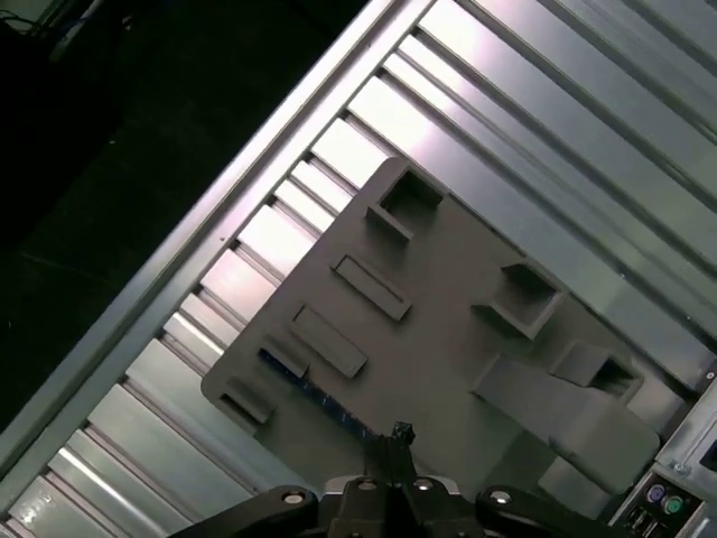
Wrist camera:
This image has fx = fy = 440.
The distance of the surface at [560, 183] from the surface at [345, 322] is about 17.9 centimetres.
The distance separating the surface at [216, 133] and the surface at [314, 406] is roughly 94.1 centimetres.
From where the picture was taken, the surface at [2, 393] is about 104.3 centimetres away.
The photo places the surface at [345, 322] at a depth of 29.6 centimetres.
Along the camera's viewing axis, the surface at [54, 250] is 106.3 centimetres out.
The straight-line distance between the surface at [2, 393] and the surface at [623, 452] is 131.2 centimetres.
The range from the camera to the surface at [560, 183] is 30.9 centimetres.
